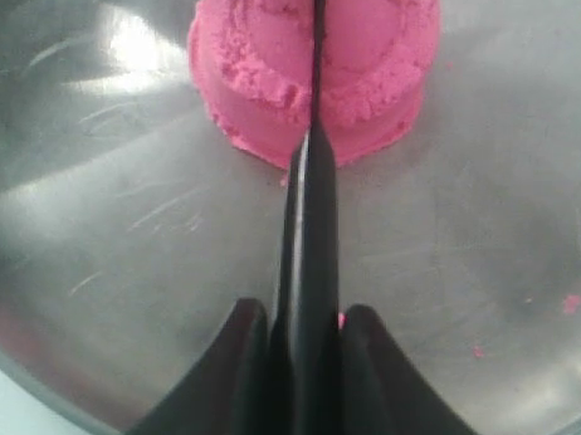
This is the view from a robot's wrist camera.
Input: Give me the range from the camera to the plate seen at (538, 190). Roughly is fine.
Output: 19 centimetres
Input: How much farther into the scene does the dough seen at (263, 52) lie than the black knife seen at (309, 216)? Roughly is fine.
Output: 2 centimetres
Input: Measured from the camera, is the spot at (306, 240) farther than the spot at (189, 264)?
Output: nope
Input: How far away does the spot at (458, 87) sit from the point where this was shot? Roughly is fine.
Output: 20 centimetres
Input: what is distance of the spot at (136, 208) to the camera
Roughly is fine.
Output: 18 centimetres
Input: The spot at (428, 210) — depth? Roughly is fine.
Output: 19 centimetres
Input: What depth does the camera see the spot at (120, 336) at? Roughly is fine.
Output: 18 centimetres
